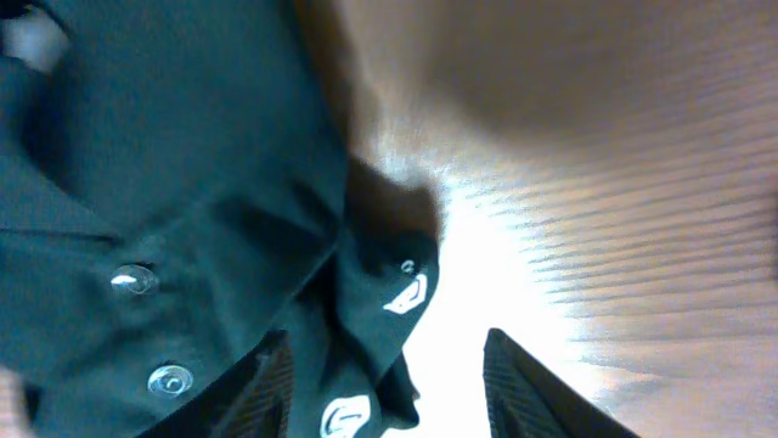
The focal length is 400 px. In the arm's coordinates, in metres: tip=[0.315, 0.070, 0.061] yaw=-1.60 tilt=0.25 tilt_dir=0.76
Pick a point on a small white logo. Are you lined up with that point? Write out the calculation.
Small white logo: at (411, 297)
Spot straight below the gripper: (409, 284)
Offset right in the image ≈ 0.000 m
Offset up in the image ≈ -0.006 m
Image right, in the arm's axes = (cos(yaw), sin(yaw)) = (cos(-1.60), sin(-1.60)) = (-0.029, -1.000)
Image up, in the arm's axes = (-sin(yaw), cos(yaw)) = (1.000, -0.029)
Move = offset right × image right + offset up × image up = 0.000 × (-0.029, -1.000) + (-0.006) × (1.000, -0.029) = (-0.006, 0.000) m
Goal = tip + move = (0.315, 0.070) + (-0.006, 0.000) = (0.309, 0.070) m
Length of the move = √((-0.006)² + 0.000²) = 0.006 m
Lined up (within 0.02 m)? 0.006 < 0.02, so yes
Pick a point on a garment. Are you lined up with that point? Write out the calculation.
Garment: at (190, 254)
Spot straight below the gripper: (409, 284)
Offset right in the image ≈ -0.072 m
Offset up in the image ≈ 0.012 m
Image right, in the arm's axes = (cos(yaw), sin(yaw)) = (cos(-1.60), sin(-1.60)) = (-0.029, -1.000)
Image up, in the arm's axes = (-sin(yaw), cos(yaw)) = (1.000, -0.029)
Move = offset right × image right + offset up × image up = -0.072 × (-0.029, -1.000) + 0.012 × (1.000, -0.029) = (0.014, 0.072) m
Goal = tip + move = (0.315, 0.070) + (0.014, 0.072) = (0.329, 0.142) m
Length of the move = √(0.014² + 0.072²) = 0.073 m
Lined up (within 0.02 m)? 0.073 ≥ 0.02, so no
